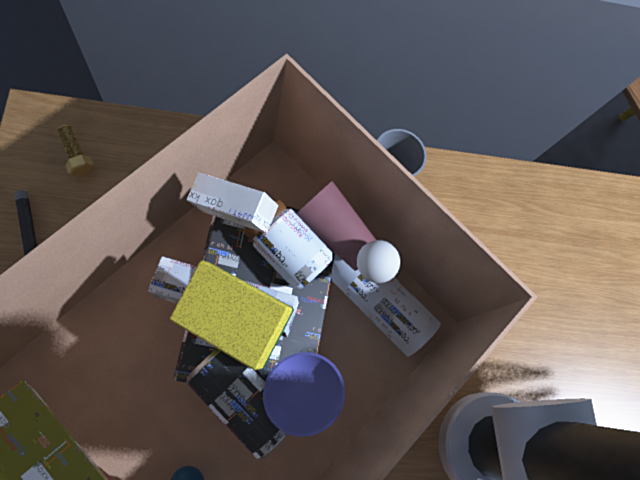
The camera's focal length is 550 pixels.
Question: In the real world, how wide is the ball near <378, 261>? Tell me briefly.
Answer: The ball near <378, 261> measures 0.049 meters across.

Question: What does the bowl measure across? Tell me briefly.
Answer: The width of the bowl is 0.087 meters.

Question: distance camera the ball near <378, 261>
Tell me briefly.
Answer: The z-distance from the camera to the ball near <378, 261> is 0.639 meters.

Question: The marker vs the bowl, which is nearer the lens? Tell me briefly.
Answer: Of the marker and the bowl, the shallower in depth is the bowl.

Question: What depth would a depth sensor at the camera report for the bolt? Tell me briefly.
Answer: In this image, the depth of the bolt is roughly 0.779 meters.

